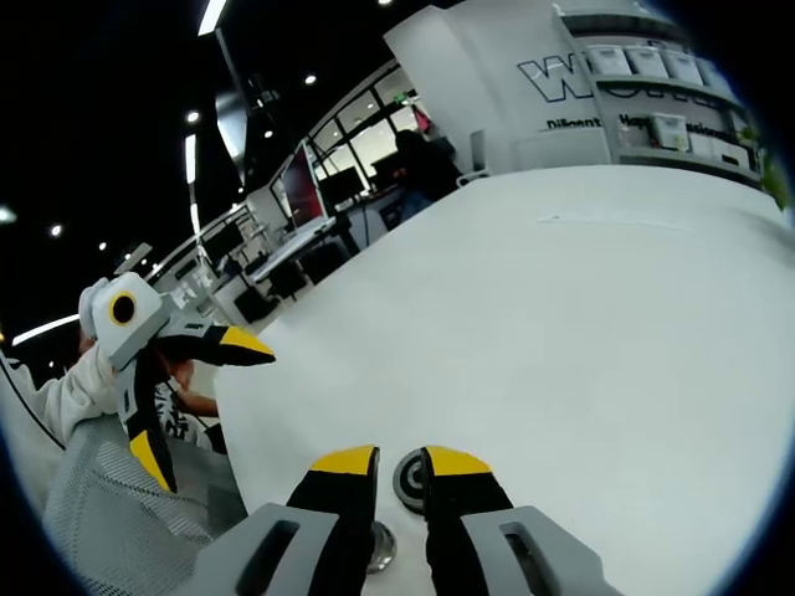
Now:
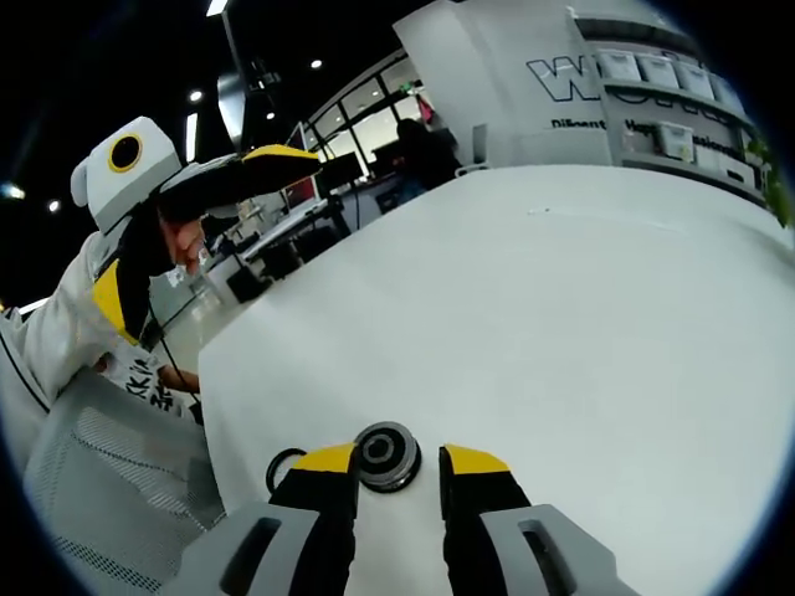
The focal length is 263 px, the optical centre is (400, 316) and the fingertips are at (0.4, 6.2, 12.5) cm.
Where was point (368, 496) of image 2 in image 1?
[404, 516]
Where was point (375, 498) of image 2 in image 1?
[412, 518]
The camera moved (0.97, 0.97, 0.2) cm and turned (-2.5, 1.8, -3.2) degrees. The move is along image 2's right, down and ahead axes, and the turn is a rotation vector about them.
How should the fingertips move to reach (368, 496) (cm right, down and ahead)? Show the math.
Match in image 1: (404, 516)
Lens distortion: too large to triangulate
Depth ~ 13.5 cm
Right of the camera ~ -2.0 cm
Down from the camera ~ 11.1 cm
Offset = (right, down, depth) - fingertips = (-2.0, 11.1, 13.5) - (0.4, 6.2, 12.5) = (-2.4, 4.9, 1.0) cm
Between the fingers? no
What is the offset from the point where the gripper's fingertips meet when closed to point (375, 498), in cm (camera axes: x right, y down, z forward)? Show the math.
Match in image 1: (412, 518)
Lens distortion: too large to triangulate
Depth ~ 13.2 cm
Right of the camera ~ -1.5 cm
Down from the camera ~ 11.1 cm
Offset = (right, down, depth) - fingertips = (-1.5, 11.1, 13.2) - (0.4, 6.2, 12.5) = (-1.9, 4.9, 0.7) cm
Between the fingers? no
